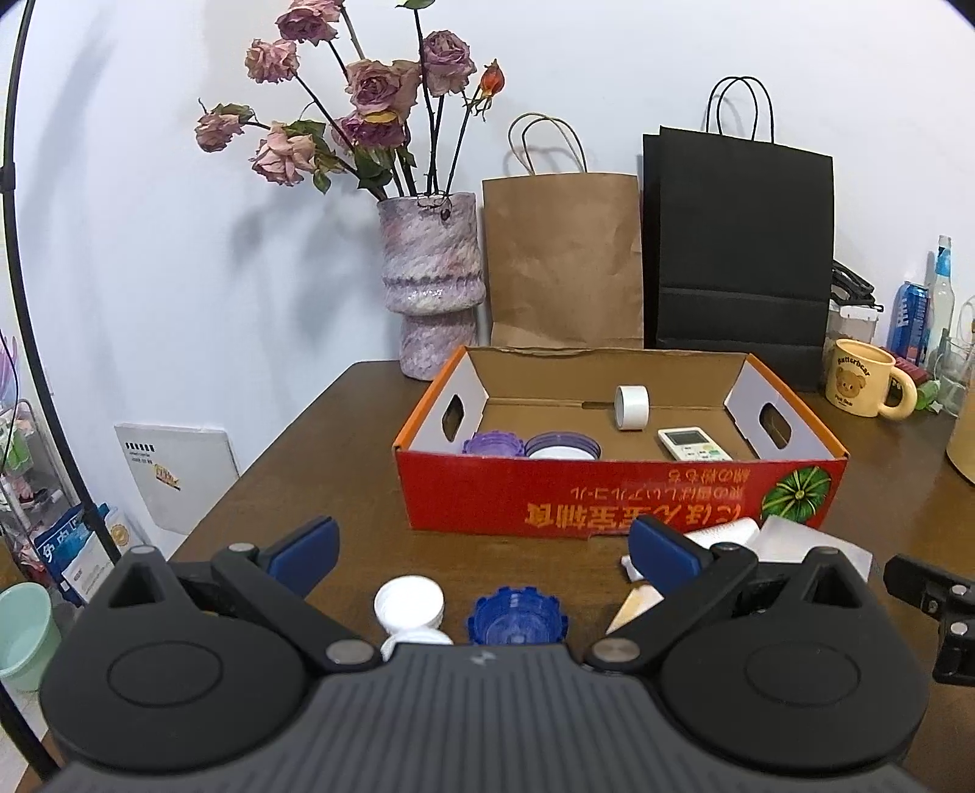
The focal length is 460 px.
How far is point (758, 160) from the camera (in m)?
0.427
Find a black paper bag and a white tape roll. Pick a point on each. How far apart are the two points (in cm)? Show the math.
Black paper bag: pixel (736, 213), depth ≈ 45.9 cm
White tape roll: pixel (631, 403), depth ≈ 43.0 cm
Difference across the image ≈ 28.5 cm
Depth difference = 45.9 − 43.0 = 2.9 cm
Straight-line distance = √(difference across the image² + depth difference²) = √(28.5² + 2.9²) = 28.6 cm
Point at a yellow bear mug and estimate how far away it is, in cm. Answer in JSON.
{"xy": [861, 370], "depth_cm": 42.8}
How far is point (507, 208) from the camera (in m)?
0.562
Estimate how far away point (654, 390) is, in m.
0.489
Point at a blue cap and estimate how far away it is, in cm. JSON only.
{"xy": [512, 615], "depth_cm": 23.6}
